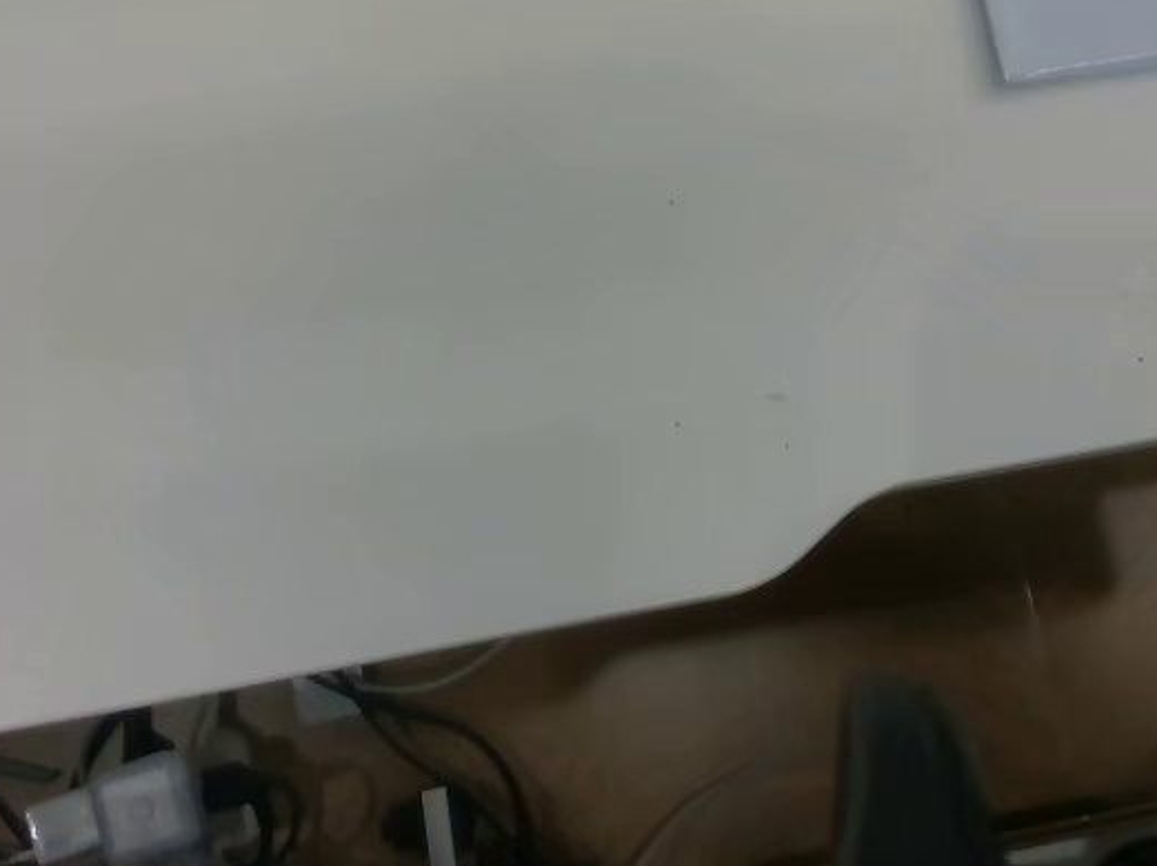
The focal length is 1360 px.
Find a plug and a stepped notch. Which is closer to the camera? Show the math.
Plug: pixel (127, 816), depth ≈ 115.2 cm
Stepped notch: pixel (811, 549), depth ≈ 44.2 cm
Depths: 44.2 < 115.2
Closer: stepped notch
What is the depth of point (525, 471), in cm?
44.1
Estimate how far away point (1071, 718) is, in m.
1.244
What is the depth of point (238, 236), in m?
0.451
